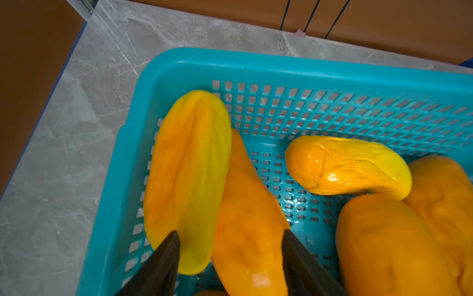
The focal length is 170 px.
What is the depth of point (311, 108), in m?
0.16
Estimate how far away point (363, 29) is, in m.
0.24
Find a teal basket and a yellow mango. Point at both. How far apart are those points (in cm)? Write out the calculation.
Teal basket: pixel (408, 109), depth ≈ 13.3 cm
Yellow mango: pixel (193, 145), depth ≈ 10.7 cm
Difference across the image ≈ 16.9 cm
Depth difference = 13.3 - 10.7 = 2.6 cm
Total distance = √(difference across the image² + depth difference²) = √(16.9² + 2.6²) = 17.1 cm
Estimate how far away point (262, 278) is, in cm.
12.3
